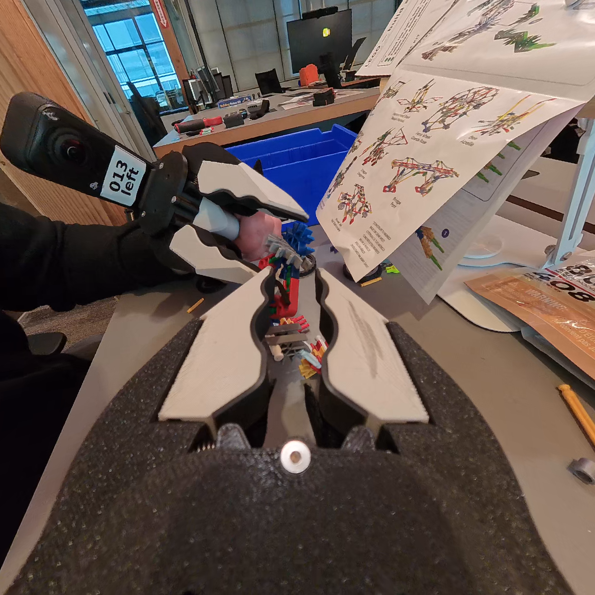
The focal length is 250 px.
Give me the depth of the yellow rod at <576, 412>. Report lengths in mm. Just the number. 161
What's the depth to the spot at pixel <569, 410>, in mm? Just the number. 166
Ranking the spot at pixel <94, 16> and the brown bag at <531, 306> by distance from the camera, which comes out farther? spot at pixel <94, 16>
